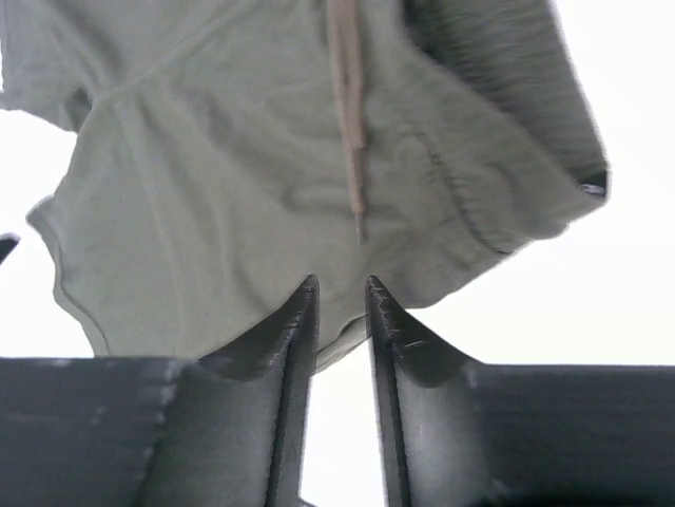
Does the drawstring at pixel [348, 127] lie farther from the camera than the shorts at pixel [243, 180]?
no
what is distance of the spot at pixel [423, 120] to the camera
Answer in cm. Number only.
19.7
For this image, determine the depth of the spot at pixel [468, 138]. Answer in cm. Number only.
18.2
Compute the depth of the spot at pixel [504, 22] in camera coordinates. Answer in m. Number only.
0.187
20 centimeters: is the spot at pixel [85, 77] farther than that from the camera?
yes
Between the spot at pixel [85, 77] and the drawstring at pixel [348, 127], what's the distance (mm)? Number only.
277
